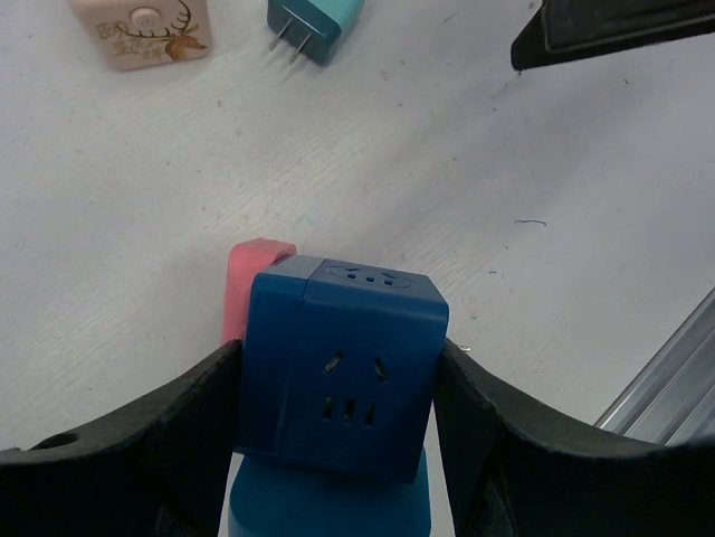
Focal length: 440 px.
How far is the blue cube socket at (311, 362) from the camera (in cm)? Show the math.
Physical size ≈ 5.6 cm
Edge pixels: (243, 351), (434, 383)
Apparent size = √((434 - 243)² + (383 - 351)²) = 194 px
Distance = focal length · physical size / apparent size = 440 · 5.6 / 194 = 12.7 cm
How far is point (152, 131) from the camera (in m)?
0.235
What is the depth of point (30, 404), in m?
0.215
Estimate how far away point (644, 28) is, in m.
0.105
